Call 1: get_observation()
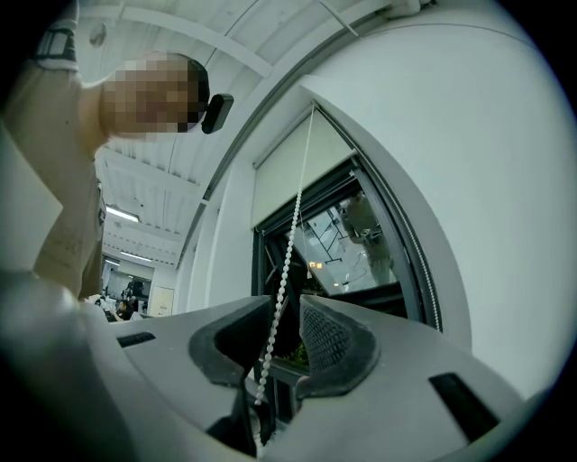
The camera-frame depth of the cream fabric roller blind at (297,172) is 741 millimeters.
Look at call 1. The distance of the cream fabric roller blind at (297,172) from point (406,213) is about 583 millimeters.
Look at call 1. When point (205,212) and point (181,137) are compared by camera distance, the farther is point (205,212).
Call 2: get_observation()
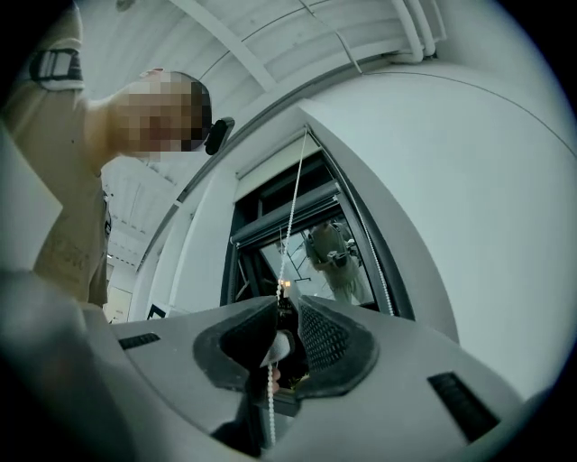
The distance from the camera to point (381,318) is 62 millimeters.
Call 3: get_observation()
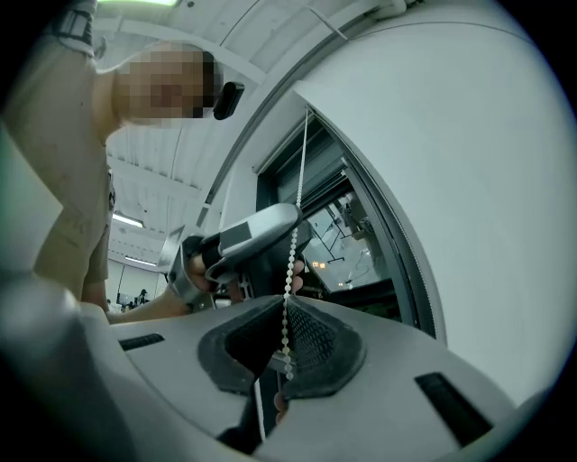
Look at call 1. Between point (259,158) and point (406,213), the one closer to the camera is point (406,213).
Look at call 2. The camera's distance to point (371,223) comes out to 416 millimeters.
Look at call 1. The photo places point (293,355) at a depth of 750 millimeters.
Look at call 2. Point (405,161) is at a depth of 195 millimeters.
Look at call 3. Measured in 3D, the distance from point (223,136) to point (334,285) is 1935 millimeters.
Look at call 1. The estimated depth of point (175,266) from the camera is 4922 millimeters.
